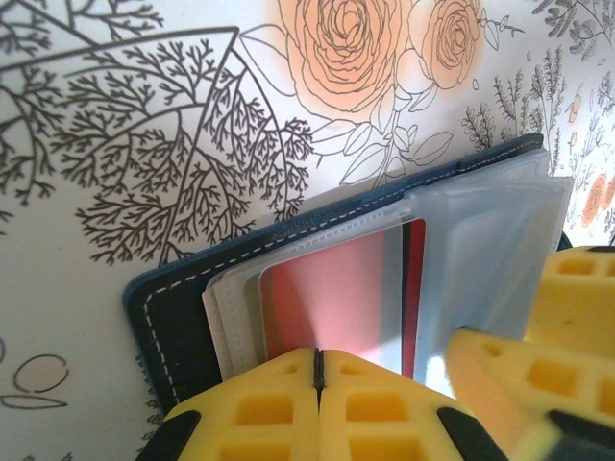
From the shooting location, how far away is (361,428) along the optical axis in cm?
5.8

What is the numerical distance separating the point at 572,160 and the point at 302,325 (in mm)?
195

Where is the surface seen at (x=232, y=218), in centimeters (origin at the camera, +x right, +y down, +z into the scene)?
(-1.6, -0.3, 7.7)

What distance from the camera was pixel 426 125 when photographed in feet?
0.362

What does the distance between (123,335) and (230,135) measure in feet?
0.139

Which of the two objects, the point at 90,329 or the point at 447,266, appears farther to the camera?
the point at 447,266

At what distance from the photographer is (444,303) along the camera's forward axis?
0.114 meters

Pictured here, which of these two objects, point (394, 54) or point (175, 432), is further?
point (394, 54)

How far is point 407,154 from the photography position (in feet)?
0.356

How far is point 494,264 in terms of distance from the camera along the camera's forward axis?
4.59 inches

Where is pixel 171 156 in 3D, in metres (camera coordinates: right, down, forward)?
(-0.024, -0.013, 0.066)

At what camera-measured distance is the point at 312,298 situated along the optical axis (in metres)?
0.092

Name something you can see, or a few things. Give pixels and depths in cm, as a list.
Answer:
- red credit card [332,298]: 9.6 cm

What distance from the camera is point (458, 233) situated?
0.106m

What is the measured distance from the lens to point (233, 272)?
0.077 m

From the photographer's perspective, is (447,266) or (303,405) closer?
(303,405)

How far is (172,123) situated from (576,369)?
10.1 centimetres
